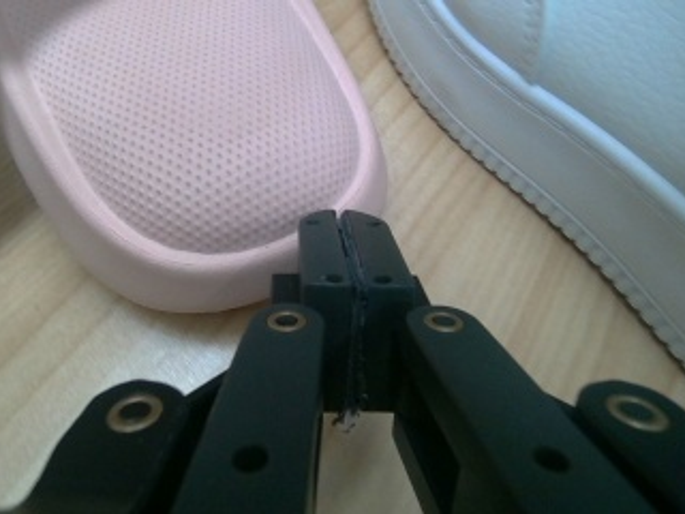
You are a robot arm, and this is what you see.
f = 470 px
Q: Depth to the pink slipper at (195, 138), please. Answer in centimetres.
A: 10.3
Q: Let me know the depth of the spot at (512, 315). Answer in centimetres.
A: 13.1
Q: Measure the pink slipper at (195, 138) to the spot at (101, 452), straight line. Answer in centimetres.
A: 7.3
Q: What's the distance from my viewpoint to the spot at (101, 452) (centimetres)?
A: 5.0
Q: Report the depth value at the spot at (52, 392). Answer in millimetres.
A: 105
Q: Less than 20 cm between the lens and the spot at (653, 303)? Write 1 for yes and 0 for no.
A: 1
